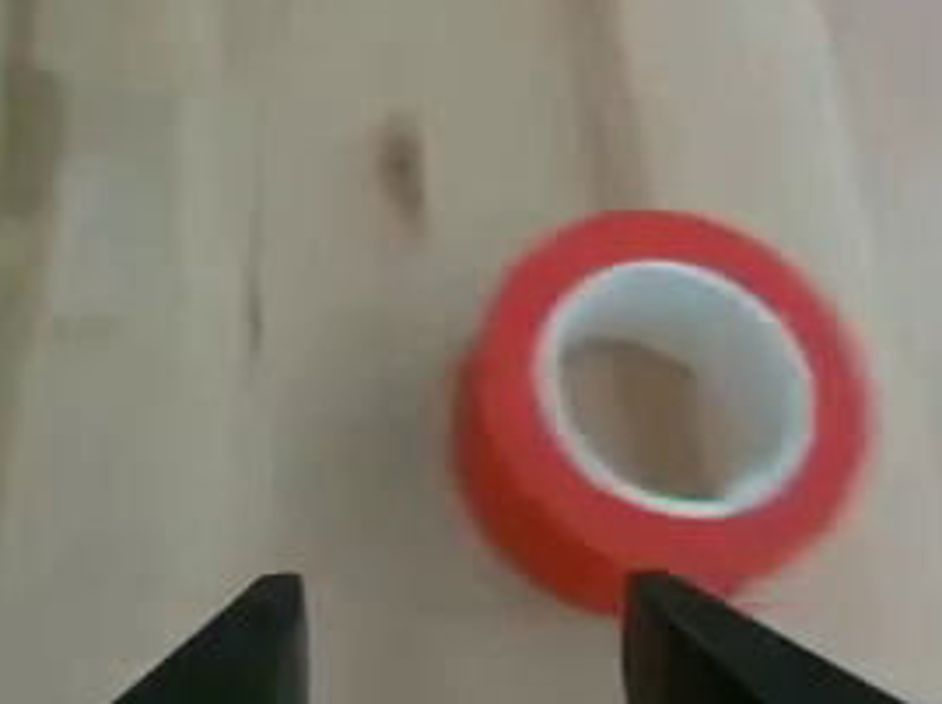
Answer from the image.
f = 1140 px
Query: Find the true width of the orange-red tape roll. (in meters)
Result: Approximately 0.060m.
Query: The orange-red tape roll is how far from the camera, in meters?
Result: Approximately 0.183m.
